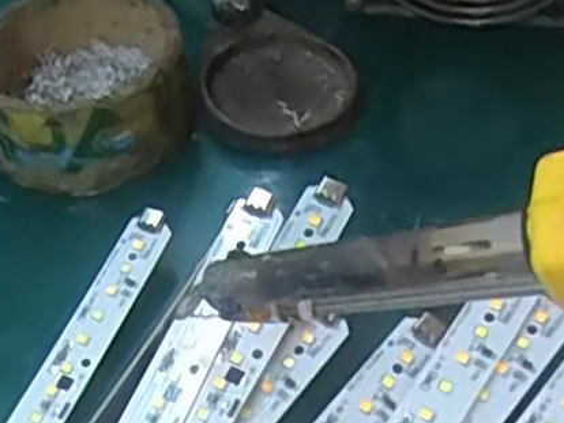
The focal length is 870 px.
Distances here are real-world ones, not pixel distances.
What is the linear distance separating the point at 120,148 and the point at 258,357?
120mm

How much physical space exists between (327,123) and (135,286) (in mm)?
110

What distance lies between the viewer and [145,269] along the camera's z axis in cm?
30.8

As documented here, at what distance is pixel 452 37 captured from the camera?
1.341 ft

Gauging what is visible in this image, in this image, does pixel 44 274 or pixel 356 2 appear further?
pixel 356 2

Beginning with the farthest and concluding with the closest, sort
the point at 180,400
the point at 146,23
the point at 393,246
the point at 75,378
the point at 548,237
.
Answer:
1. the point at 146,23
2. the point at 75,378
3. the point at 180,400
4. the point at 393,246
5. the point at 548,237

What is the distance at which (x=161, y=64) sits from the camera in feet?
1.114

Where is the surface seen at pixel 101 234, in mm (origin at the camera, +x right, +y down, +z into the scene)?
(-70, 9, 340)

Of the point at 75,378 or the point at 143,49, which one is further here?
the point at 143,49

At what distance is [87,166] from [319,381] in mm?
136

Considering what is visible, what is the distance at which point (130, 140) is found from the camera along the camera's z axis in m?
0.342

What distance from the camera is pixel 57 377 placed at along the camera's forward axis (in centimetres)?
28.6

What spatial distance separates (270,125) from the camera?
36.3cm

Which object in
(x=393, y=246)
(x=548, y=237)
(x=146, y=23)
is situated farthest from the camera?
(x=146, y=23)

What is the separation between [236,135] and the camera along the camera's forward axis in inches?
14.16

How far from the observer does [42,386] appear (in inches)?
11.22

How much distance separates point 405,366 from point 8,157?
182mm

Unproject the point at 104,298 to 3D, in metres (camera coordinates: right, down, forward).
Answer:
(-0.062, 0.030, 0.303)

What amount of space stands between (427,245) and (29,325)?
17.8 centimetres

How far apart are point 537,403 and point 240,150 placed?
164 millimetres

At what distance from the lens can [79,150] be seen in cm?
33.6

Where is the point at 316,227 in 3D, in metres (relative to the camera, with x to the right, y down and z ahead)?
(0.011, 0.005, 0.278)
